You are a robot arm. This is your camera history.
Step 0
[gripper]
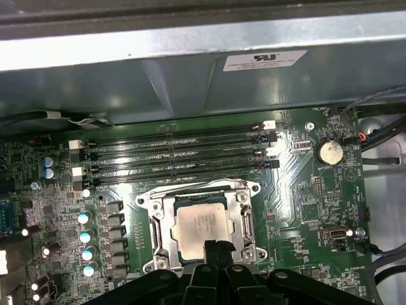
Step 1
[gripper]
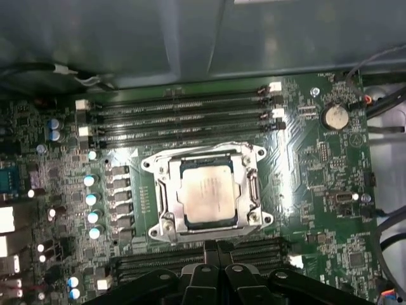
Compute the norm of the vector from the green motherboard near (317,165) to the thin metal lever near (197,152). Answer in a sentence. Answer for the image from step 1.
I'd say 10.2cm.
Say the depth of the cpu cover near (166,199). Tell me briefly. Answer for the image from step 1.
Depth: 20.0cm.
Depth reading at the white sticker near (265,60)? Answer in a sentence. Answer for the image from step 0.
It's 9.9cm away.
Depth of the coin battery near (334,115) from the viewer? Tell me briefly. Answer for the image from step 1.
20.7cm from the camera.
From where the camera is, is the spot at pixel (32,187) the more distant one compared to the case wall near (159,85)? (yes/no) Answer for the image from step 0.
Yes.
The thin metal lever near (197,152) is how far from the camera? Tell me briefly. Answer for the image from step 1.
20.4cm.
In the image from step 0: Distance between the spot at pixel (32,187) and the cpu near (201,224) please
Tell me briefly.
Just about 13.8cm.
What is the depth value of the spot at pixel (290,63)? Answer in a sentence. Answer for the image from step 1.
The depth is 19.0cm.
